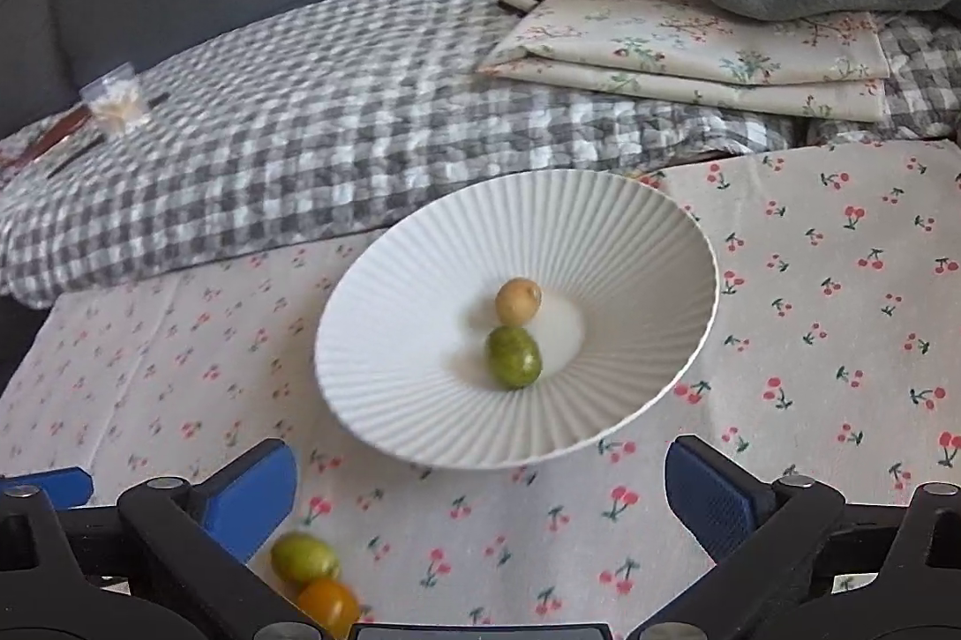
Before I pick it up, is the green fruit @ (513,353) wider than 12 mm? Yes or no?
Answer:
yes
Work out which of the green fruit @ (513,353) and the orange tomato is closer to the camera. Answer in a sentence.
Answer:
The nearer to the camera, of the green fruit @ (513,353) and the orange tomato, is the orange tomato.
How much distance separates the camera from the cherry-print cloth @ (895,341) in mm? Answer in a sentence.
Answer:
The z-distance from the camera to the cherry-print cloth @ (895,341) is 286 mm.
